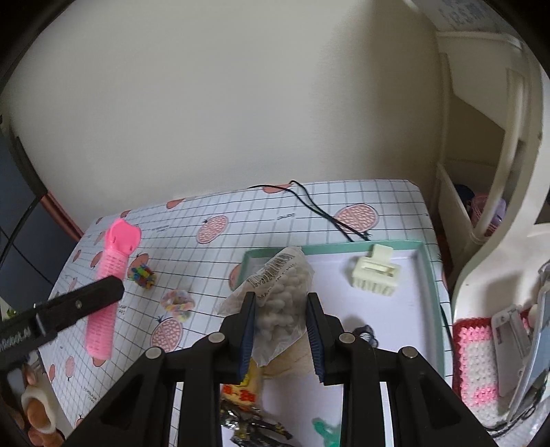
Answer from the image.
Determine whether the yellow packet at (245, 392) is located at a distance greater than 30 centimeters from the camera.
No

What's the range from the camera to pixel (314, 401) (cm)? Just the number.
16.6

depth of the tray at (426, 275)
(in cm) Just the number.
19.4

Of pixel (394, 92) and pixel (144, 133), which has the smaller depth?
pixel (394, 92)

Could you estimate how far pixel (127, 101) is from the camera (cm)? Just the number.
35.6

Which sits closer to the camera, pixel (312, 147) or pixel (202, 165), in this frame?
pixel (312, 147)

Determine whether pixel (200, 95) is located at a distance greater than 20 centimeters from the camera.
Yes

How much distance lies between the tray at (426, 275) and the yellow packet at (245, 392), point to point (cm)? Just the number.
22.6

